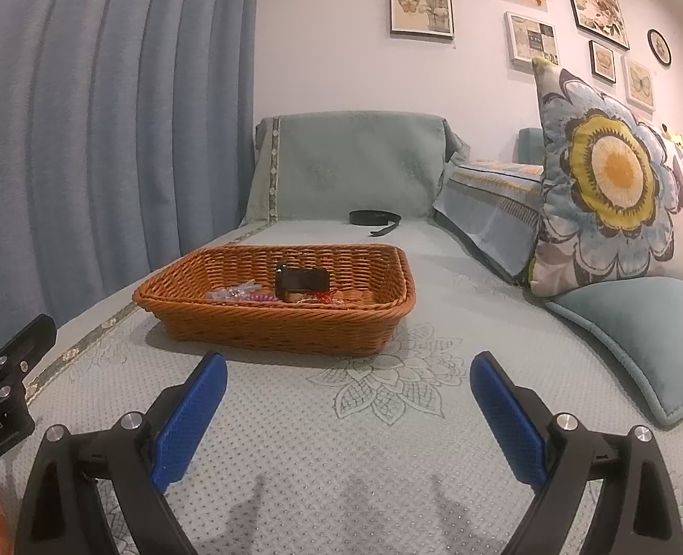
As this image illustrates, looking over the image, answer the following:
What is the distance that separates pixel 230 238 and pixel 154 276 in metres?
0.595

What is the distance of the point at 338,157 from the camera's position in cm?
117.6

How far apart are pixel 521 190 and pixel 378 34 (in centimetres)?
113.2

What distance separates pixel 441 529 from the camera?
123 mm

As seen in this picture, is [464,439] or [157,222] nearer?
[464,439]

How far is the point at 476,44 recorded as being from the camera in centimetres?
108.9

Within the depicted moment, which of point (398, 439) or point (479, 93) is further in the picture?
point (479, 93)

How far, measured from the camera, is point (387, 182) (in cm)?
116.6

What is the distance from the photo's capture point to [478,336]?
0.321m

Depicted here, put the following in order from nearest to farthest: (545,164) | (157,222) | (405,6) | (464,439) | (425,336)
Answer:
(464,439)
(425,336)
(545,164)
(157,222)
(405,6)

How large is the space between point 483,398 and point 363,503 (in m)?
0.109

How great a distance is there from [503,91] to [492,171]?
799 millimetres

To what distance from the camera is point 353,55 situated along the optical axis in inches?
46.36

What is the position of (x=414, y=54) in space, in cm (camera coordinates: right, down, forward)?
(32.9, -103.0, 114.9)

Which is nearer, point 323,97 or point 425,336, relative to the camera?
point 425,336

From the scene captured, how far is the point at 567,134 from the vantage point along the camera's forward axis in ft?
1.080

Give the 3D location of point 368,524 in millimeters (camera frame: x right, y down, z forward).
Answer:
(13, 135, 131)

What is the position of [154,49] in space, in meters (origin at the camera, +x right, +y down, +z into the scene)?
(-0.516, -0.614, 0.563)

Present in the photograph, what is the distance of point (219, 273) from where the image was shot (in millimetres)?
442

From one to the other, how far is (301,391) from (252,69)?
148.3 centimetres

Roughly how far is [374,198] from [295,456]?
1.092m

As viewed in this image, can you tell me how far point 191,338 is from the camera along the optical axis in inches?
12.22

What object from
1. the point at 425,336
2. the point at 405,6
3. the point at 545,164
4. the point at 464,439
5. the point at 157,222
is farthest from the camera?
the point at 405,6
